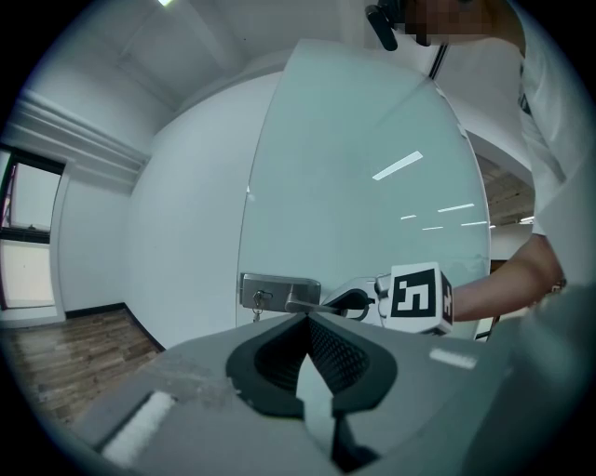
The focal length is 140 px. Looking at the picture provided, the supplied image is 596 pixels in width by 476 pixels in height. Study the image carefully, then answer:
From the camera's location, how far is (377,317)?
0.182 meters

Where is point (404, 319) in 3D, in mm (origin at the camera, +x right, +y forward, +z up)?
(127, 134, -97)

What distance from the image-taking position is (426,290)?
125 mm

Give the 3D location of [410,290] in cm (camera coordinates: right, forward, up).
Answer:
(13.6, 14.2, -6.3)

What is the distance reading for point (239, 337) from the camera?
0.065 m

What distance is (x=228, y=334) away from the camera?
0.221 ft

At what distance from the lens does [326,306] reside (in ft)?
0.802

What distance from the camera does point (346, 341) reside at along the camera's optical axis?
6.4cm

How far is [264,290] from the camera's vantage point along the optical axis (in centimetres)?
28.7

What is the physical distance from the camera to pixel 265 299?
28.4 centimetres

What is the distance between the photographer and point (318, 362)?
0.081 meters

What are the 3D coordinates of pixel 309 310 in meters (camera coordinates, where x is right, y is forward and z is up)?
(0.016, 0.223, -0.120)
